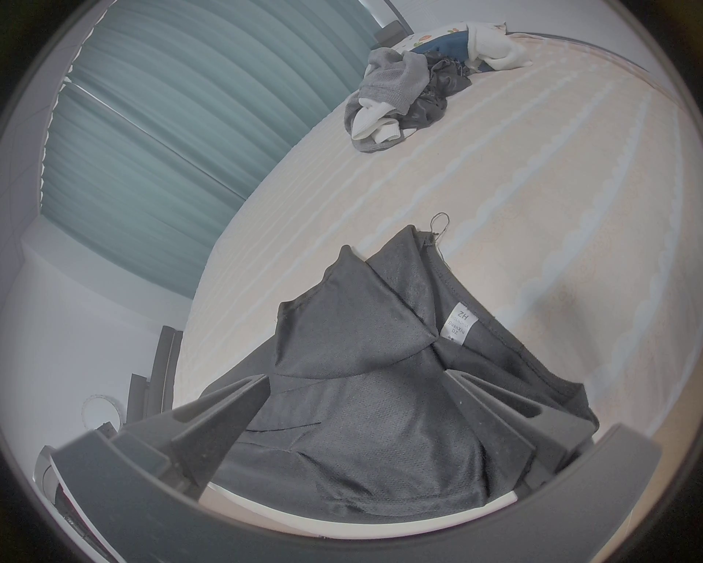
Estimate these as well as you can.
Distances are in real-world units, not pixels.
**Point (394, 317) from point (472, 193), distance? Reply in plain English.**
0.145 meters

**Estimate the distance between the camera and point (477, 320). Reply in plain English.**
It's roughly 0.116 meters from the lens.

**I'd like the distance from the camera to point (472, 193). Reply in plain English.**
Point (472, 193) sits about 0.159 meters away.

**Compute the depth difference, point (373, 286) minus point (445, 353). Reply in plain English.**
Point (373, 286) is 0.068 meters farther back.

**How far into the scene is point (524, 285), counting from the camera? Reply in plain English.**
0.106 meters or so.

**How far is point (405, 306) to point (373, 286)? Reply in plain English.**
Roughly 0.043 meters.

